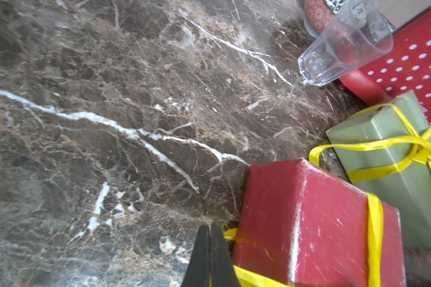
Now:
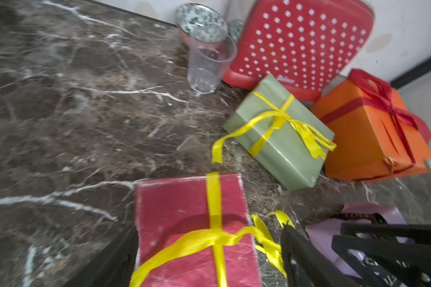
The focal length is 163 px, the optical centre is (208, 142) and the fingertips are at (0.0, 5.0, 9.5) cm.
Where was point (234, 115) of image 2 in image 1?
[363, 124]
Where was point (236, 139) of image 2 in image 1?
[337, 152]
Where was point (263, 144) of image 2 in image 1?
[389, 174]
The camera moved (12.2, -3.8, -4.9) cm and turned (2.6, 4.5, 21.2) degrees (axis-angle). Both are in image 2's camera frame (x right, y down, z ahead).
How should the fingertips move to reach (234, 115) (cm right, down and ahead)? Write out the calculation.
In image 1: (363, 124)
Lens distortion: small
Corrected for the turn = (363, 124) rotated by (-2.6, -4.5, -21.2) degrees = (325, 84)
Parallax in x = 325 - 234 = 91 px
Pixels from centre = 325 - 208 = 117 px
Depth = (focal length · move right - pixels from centre · move ahead) / parallax = (163 · 12.2 - 117 · (-4.9)) / 91 = (1988.6 - (-573.3)) / 91 = 2561.9 / 91 = 28.2 cm
Right of the camera ≈ 4.5 cm
Down from the camera ≈ -4.5 cm
From the fingertips = (right, down, depth) - fingertips = (4.5, -4.5, 28.2) - (0.0, 5.0, 9.5) = (4.5, -9.5, 18.7) cm
Is that point where the fingertips would close? no
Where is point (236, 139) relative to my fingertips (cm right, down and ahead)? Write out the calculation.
In image 1: (337, 152)
Lens distortion: small
Corrected for the turn = (337, 152) rotated by (-2.6, -4.5, -21.2) degrees = (314, 116)
Parallax in x = 314 - 236 = 78 px
Pixels from centre = 314 - 208 = 106 px
Depth = (focal length · move right - pixels from centre · move ahead) / parallax = (163 · 12.2 - 106 · (-4.9)) / 78 = (1988.6 - (-519.4)) / 78 = 2508 / 78 = 32.2 cm
Right of the camera = (x - centre x) · depth / focal length = (236 - 208) · 32.2 / 163 = 5.5 cm
Down from the camera = (y - centre y) · depth / focal length = (139 - 142) · 32.2 / 163 = -0.6 cm
From the fingertips = (right, down, depth) - fingertips = (5.5, -0.6, 32.2) - (0.0, 5.0, 9.5) = (5.5, -5.6, 22.7) cm
Is that point where the fingertips would close? no
